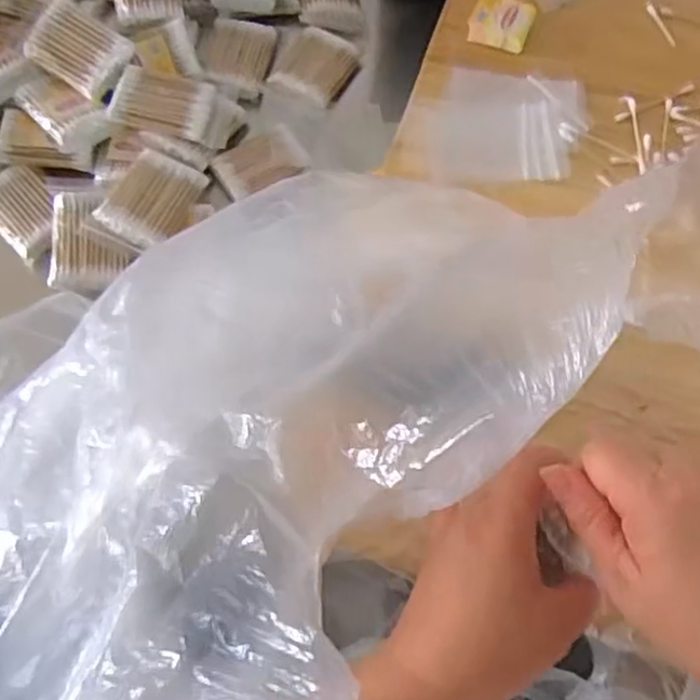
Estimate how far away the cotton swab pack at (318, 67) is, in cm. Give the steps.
Edges: (279, 51), (349, 81)
Actual span ≈ 6.7 cm
Span in pixels = √((349 - 279)² + (81 - 51)²) = 76 px
Focal length ≈ 740 px
Depth = focal length × actual span / span in pixels = 740 × 6.7 / 76 = 65.2 cm
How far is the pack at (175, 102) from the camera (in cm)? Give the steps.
Edges: (114, 90), (245, 123)
Actual span ≈ 11.0 cm
Span in pixels = √((245 - 114)² + (123 - 90)²) = 135 px
Depth = focal length × actual span / span in pixels = 740 × 11.0 / 135 = 60.3 cm
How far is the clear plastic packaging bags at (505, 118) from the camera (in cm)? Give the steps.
Edges: (423, 124), (588, 124)
Actual span ≈ 12.6 cm
Span in pixels = 588 - 423 = 165 px
Depth = focal length × actual span / span in pixels = 740 × 12.6 / 165 = 56.5 cm
